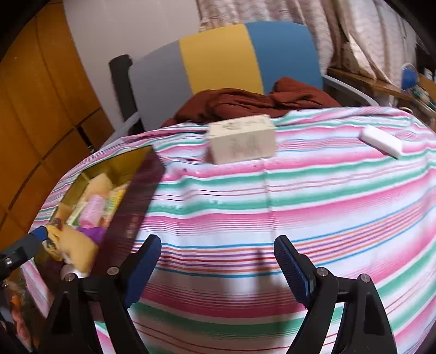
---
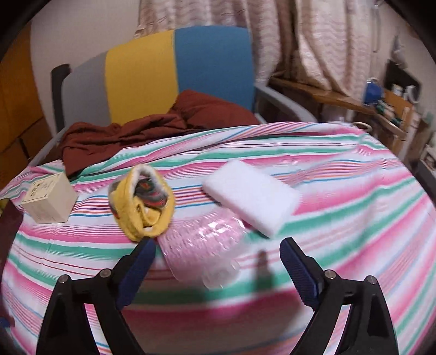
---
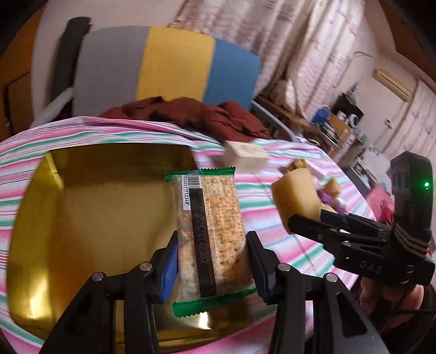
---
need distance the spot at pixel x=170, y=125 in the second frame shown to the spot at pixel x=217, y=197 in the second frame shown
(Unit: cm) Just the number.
17.9
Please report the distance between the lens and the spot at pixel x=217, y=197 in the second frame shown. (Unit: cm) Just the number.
17.4
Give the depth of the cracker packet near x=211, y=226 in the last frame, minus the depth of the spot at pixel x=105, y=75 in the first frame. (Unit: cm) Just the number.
-76.7
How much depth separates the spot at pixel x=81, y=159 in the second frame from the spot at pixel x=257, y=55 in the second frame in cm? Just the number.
47.9
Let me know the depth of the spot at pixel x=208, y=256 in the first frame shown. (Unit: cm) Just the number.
16.3
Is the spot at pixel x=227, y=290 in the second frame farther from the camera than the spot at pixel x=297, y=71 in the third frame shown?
no
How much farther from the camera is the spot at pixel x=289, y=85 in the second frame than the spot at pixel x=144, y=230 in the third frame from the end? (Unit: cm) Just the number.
48.2
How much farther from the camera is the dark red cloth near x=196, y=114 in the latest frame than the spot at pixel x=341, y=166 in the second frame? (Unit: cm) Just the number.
19.4
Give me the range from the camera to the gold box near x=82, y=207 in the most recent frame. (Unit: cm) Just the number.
19.4
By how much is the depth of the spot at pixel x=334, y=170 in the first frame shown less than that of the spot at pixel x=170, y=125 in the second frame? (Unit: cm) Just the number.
7.6
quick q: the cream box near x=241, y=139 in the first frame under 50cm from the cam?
yes
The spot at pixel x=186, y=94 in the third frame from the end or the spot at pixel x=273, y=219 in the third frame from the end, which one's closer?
spot at pixel x=273, y=219 in the third frame from the end
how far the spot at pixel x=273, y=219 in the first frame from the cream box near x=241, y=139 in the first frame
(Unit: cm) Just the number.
11.9
